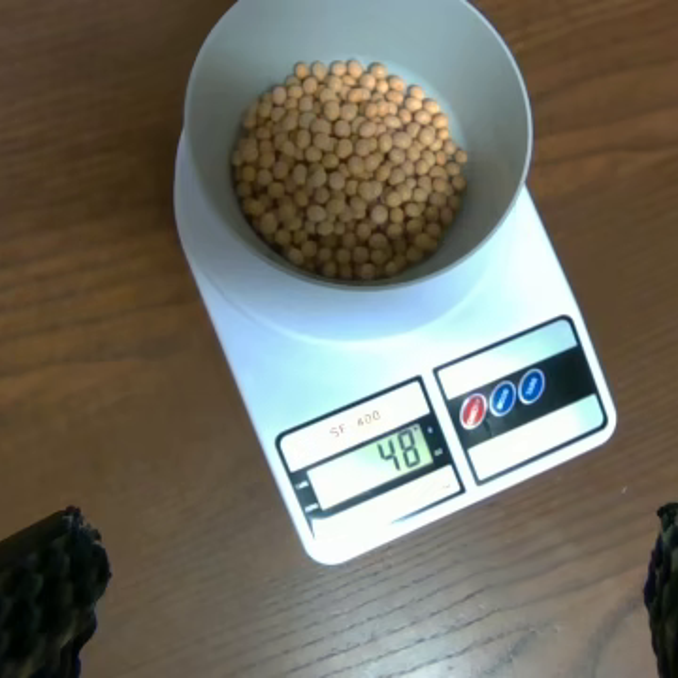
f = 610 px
**lateral/vertical alignment correction for the bowl seen at <434, 38>
I need it in mm. Return JSON. Use signs: + is right and up.**
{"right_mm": 20, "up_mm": 73}

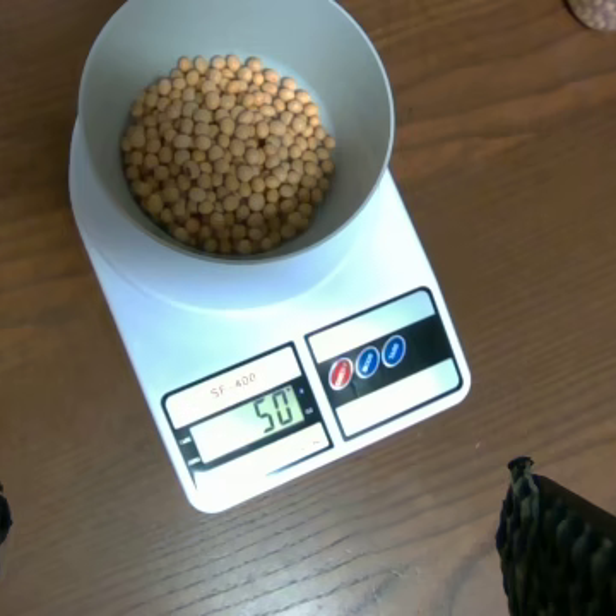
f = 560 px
**lateral/vertical alignment correction for the bowl seen at <300, 33>
I need it in mm. Return JSON. Positive means right and up.**
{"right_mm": 18, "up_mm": 74}

